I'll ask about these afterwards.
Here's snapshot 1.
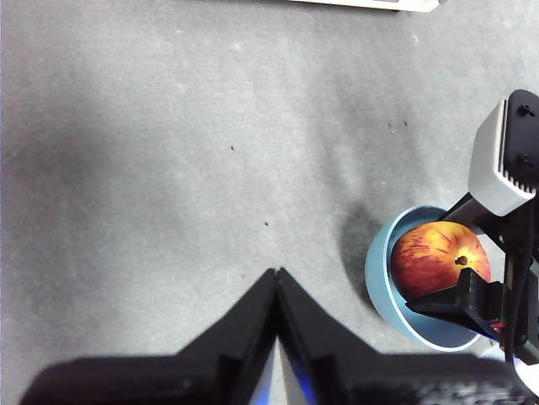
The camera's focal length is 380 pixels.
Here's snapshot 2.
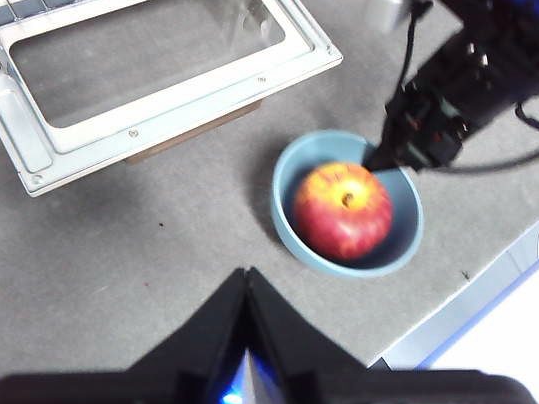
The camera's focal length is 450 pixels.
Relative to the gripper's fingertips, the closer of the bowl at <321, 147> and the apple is the apple.
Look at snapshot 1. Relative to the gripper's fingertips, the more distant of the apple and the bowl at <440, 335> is the bowl.
